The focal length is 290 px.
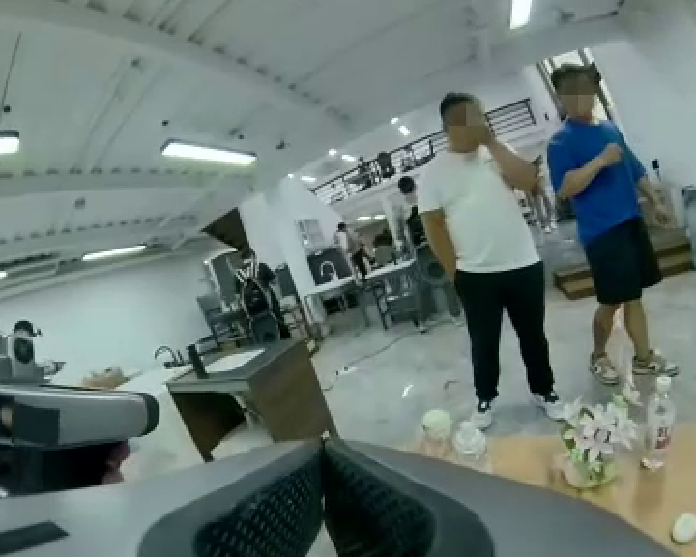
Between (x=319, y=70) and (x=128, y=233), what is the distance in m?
4.007

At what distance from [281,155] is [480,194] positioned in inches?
143.53

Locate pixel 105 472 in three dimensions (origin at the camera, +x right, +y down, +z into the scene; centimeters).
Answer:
(-15.9, 12.6, 13.1)

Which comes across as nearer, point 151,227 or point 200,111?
point 200,111

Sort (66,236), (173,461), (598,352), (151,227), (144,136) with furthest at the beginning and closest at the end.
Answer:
(151,227) → (66,236) → (144,136) → (173,461) → (598,352)

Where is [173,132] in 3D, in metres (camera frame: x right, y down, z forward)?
(-1.738, -1.509, 2.517)

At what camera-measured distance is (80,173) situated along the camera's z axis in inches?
88.94

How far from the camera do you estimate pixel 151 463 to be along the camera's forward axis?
1903 mm

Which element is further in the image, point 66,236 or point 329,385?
point 66,236

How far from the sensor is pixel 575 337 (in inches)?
75.45

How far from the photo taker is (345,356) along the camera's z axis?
11.016 ft

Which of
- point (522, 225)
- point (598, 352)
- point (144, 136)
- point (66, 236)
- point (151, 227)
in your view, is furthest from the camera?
point (151, 227)

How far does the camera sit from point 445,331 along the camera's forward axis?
307.0cm

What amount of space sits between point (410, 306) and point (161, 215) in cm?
440.3

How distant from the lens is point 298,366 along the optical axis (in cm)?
147.5

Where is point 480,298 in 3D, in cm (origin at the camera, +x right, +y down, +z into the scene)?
(62.5, 9.0, 132.0)

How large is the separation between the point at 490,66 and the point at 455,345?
3.179m

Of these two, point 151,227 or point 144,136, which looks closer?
point 144,136

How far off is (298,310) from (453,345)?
249.6 cm

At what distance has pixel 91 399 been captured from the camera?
113 mm

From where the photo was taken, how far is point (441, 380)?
2091mm

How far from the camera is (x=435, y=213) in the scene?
1.355 metres

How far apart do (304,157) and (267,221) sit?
1.318 metres
